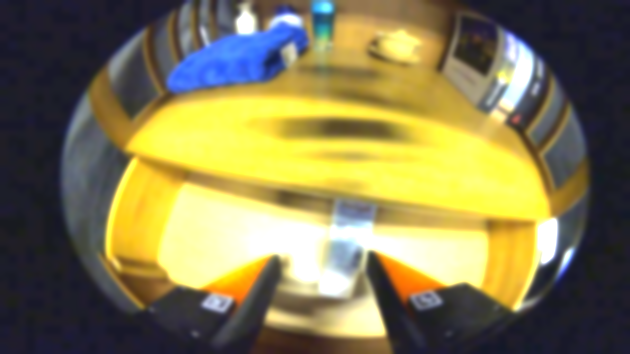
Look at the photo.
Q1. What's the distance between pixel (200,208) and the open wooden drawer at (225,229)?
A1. 55 millimetres

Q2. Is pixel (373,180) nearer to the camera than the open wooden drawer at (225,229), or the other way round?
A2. Pixel (373,180)

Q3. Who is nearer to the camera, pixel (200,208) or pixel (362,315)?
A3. Pixel (362,315)

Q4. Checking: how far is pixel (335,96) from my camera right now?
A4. 150 millimetres

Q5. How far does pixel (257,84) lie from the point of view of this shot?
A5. 173 millimetres

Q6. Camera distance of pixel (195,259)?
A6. 174 millimetres

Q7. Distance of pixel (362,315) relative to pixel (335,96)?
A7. 260 millimetres

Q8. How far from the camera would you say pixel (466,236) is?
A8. 166 millimetres

